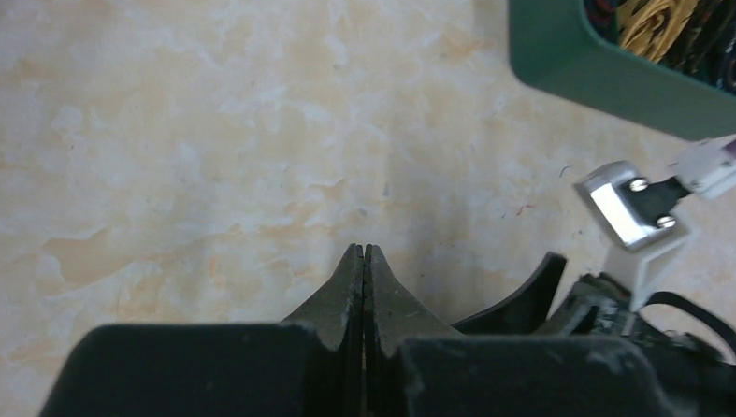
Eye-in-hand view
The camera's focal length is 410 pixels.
closer to camera (the spot at pixel x=357, y=162 vs the spot at pixel x=166, y=272) ... the spot at pixel x=166, y=272
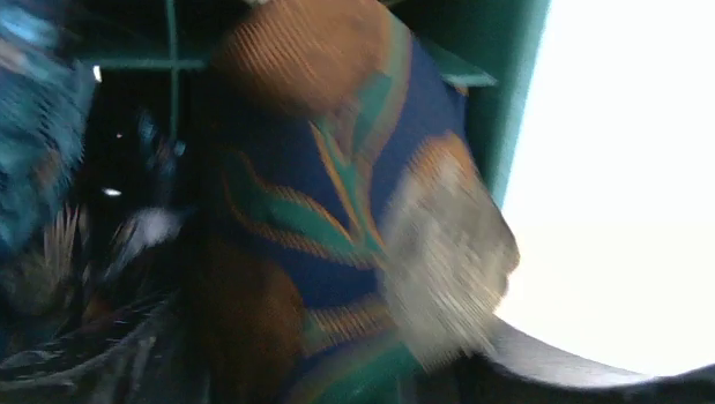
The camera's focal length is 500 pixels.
closer to camera (the spot at pixel x=288, y=111 vs the spot at pixel x=153, y=324) ... the spot at pixel x=288, y=111
